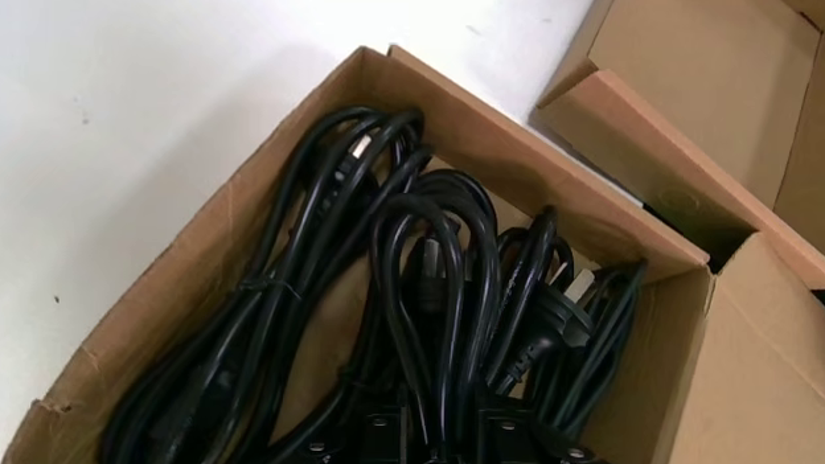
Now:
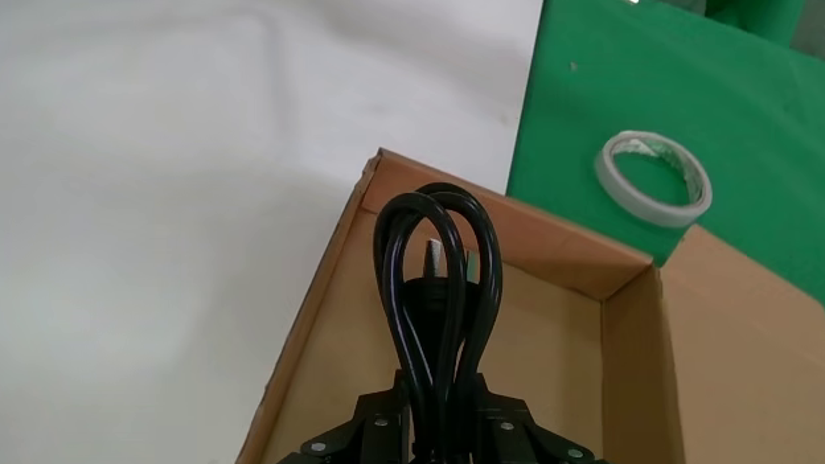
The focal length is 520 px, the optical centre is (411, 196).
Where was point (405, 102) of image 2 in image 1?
out of view
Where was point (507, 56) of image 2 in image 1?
out of view
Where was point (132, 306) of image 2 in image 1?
out of view
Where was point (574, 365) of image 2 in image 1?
[791, 63]
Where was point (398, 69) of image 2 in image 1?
out of view
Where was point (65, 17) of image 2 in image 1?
out of view
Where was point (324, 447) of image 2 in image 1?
on the gripper
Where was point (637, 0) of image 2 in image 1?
out of view
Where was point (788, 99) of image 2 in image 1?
out of view
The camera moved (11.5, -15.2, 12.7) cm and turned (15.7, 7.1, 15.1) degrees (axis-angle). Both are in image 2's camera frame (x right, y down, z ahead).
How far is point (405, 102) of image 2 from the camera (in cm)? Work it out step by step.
Match in image 1: out of view, so can't triangulate
Estimated depth: about 41.5 cm
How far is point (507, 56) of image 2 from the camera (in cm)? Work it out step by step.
Match in image 1: out of view, so can't triangulate
Estimated depth: about 49.2 cm
